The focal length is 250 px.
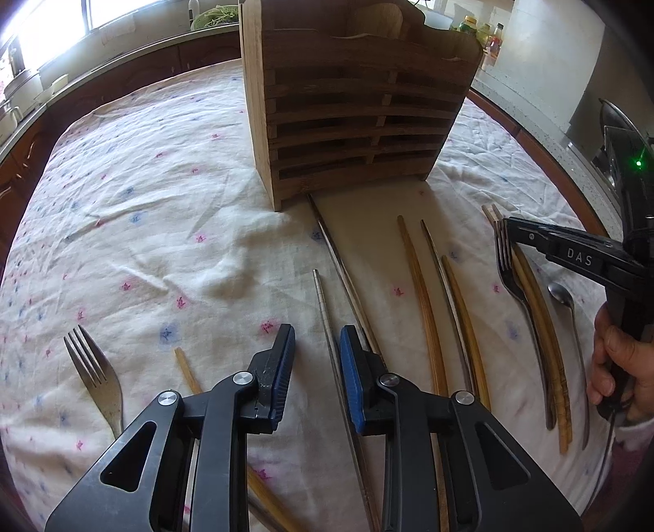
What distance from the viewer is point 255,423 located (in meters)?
0.064

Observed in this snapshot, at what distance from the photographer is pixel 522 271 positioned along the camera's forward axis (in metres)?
0.151

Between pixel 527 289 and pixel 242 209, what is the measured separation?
0.223 m

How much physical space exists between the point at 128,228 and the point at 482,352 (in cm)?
26.2

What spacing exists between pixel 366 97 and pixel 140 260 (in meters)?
0.172

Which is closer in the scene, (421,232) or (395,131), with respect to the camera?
(395,131)

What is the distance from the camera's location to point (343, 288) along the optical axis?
0.468ft

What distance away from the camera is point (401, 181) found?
0.642 feet

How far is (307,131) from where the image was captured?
0.408 ft

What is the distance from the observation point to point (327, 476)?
9.2cm

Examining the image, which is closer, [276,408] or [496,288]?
[276,408]

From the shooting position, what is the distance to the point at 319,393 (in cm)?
11.4

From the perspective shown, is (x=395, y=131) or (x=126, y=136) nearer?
(x=395, y=131)

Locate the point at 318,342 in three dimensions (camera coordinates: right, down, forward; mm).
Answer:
(2, 38, 126)

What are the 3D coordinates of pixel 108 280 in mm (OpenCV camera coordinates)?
(-141, 8, 130)

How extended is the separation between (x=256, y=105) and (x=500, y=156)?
32.9 cm

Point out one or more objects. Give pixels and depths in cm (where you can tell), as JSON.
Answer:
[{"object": "spoon", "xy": [562, 295]}, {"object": "slatted wooden utensil holder", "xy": [352, 119], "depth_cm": 12.6}]

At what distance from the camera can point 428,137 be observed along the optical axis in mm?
159
